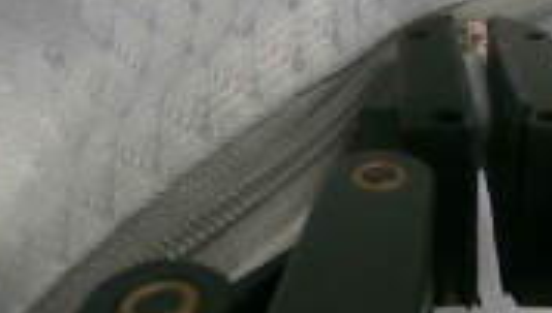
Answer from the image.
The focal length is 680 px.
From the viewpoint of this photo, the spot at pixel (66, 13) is 9.1 cm away.
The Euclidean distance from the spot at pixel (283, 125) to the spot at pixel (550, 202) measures 3.9 cm.
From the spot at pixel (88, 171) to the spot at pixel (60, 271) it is 1.2 cm.
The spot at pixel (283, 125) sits 9.8 cm from the camera.
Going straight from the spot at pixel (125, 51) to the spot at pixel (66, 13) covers 0.8 cm.
